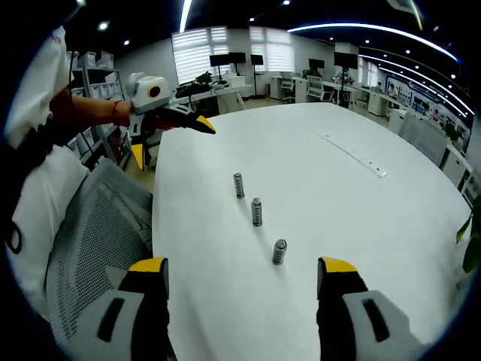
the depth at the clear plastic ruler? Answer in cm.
37.5 centimetres

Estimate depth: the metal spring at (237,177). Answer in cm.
29.2 centimetres

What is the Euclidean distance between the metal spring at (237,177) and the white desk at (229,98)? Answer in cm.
286.7 centimetres

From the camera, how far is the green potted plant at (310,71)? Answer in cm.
293.0 centimetres

